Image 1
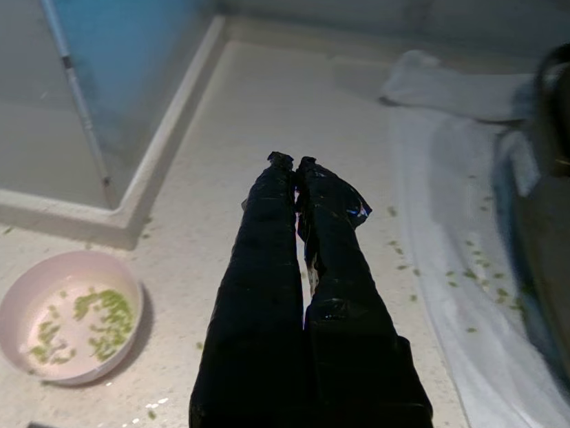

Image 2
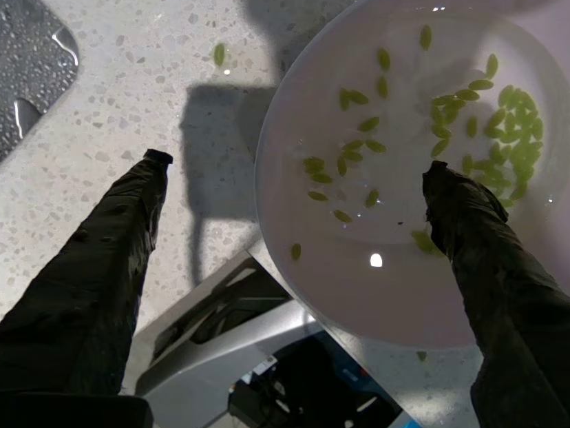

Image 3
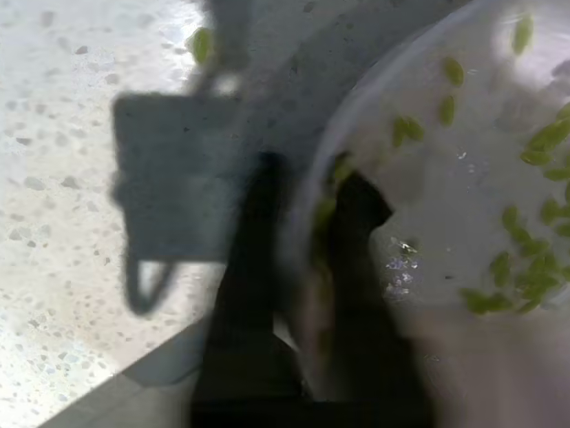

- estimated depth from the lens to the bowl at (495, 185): 12.9 centimeters
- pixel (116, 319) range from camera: 14.8 centimeters
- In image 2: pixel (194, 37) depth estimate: 16.2 centimeters
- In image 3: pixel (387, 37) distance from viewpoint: 11.0 centimeters
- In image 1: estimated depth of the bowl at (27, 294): 38.0 centimeters
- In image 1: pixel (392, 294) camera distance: 45.2 centimeters
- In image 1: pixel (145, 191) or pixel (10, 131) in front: pixel (10, 131)
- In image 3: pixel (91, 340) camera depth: 15.3 centimeters
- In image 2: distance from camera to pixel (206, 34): 16.2 centimeters
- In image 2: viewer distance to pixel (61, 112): 17.1 centimeters
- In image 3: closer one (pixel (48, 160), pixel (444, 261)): pixel (48, 160)
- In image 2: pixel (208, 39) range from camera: 16.2 centimeters
